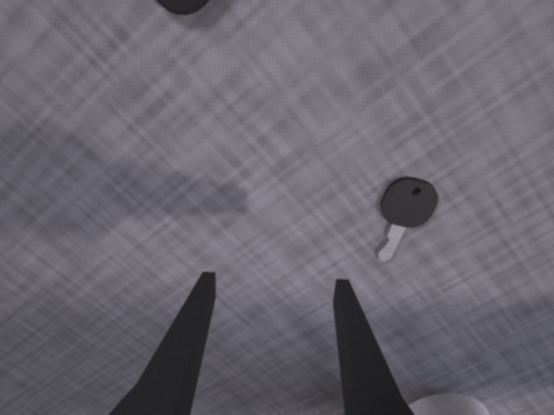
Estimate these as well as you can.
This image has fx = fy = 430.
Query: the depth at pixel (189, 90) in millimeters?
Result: 173
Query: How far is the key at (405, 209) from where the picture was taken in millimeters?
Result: 192
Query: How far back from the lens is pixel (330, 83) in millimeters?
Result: 170
